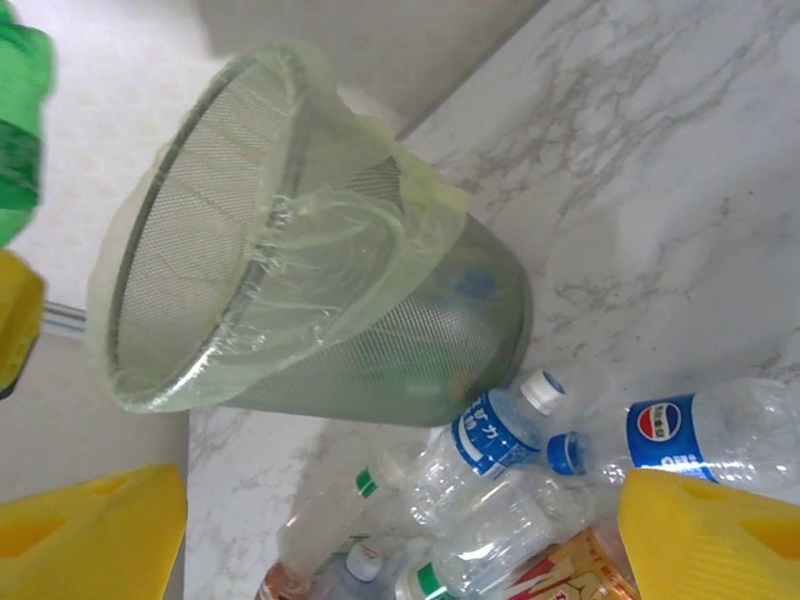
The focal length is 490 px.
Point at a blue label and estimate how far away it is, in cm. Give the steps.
Position in the image: (663, 440)
Endpoints: (632, 454), (695, 437)
Size in pixels = sqrt((695 - 632)^2 + (454 - 437)^2) = 65 px
Physical size ≈ 3.8 cm
Distance from the camera = focal length * physical size / size in pixels = 490 * 3.8 / 65 = 28.6 cm
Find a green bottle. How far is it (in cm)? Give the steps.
Position in the image: (26, 50)
Endpoints: (26, 28), (26, 224)
Size in pixels = 224 - 28 = 196 px
Physical size ≈ 10.5 cm
Distance from the camera = focal length * physical size / size in pixels = 490 * 10.5 / 196 = 26.2 cm
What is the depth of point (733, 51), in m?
0.398
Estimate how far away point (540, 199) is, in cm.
48.8
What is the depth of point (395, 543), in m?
0.483
